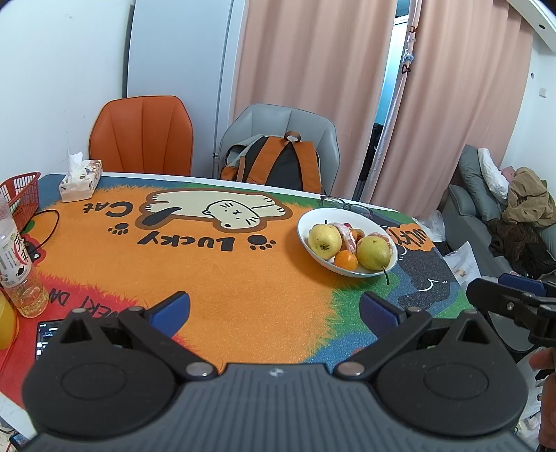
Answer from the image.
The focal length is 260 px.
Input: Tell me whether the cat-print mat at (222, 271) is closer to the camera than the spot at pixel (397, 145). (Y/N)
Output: Y
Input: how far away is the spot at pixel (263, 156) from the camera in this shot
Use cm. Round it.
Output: 90
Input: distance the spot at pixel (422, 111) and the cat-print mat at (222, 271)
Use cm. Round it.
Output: 182
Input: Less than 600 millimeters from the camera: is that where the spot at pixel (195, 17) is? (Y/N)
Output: N
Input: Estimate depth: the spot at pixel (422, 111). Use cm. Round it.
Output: 149
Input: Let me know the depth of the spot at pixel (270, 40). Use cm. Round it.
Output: 127
